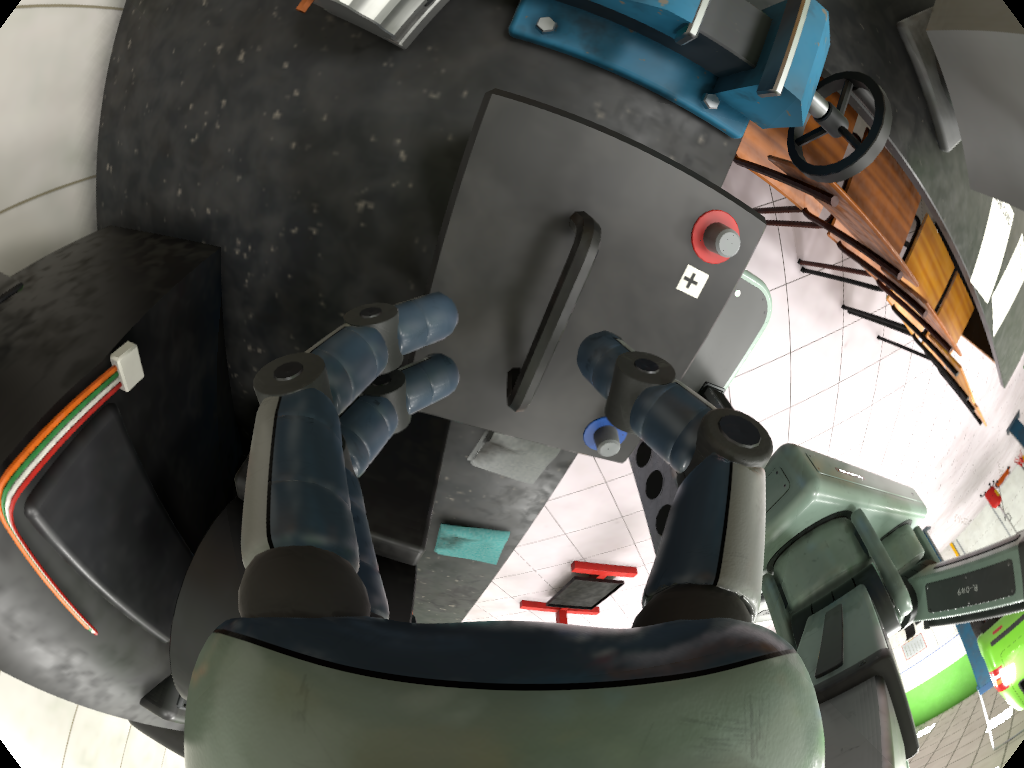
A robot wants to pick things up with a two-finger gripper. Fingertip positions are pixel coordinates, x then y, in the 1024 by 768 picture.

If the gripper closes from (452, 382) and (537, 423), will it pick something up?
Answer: No

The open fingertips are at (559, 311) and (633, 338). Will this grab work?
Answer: No

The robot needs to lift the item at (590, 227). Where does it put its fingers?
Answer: [[518, 296], [576, 316]]

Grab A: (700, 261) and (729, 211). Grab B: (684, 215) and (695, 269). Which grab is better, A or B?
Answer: A

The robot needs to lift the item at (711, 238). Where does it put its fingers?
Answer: [[702, 267], [728, 206]]

